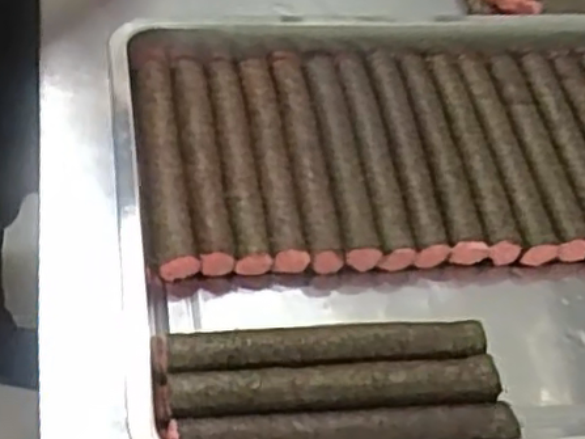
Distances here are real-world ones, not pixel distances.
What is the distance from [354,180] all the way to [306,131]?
5.4cm

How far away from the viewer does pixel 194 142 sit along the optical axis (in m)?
0.581

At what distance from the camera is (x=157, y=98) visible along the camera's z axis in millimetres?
608

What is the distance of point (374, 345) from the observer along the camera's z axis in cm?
50.2

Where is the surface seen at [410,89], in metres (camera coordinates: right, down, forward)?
(0.090, -0.100, 0.651)

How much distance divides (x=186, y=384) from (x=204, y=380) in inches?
0.43

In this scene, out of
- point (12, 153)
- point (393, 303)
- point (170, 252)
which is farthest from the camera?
point (12, 153)

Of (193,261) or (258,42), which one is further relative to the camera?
(258,42)

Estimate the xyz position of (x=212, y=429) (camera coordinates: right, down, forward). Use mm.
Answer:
(-45, 117, 452)

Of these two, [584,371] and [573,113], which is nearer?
[584,371]

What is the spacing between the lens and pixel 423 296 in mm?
589

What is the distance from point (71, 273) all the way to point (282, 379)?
0.634 feet

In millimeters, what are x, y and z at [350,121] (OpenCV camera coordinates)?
(42, -73, 624)

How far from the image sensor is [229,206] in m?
0.552

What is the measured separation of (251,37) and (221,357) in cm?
28.7

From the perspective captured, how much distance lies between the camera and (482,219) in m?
0.583

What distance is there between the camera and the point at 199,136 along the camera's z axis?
0.584m

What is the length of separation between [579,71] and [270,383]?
0.395m

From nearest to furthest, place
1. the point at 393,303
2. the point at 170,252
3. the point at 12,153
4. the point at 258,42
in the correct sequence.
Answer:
the point at 170,252 < the point at 393,303 < the point at 258,42 < the point at 12,153

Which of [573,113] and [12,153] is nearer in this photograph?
[573,113]

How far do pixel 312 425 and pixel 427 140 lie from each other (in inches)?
9.89

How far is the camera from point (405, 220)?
0.574 metres

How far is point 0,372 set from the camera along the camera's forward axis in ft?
4.133
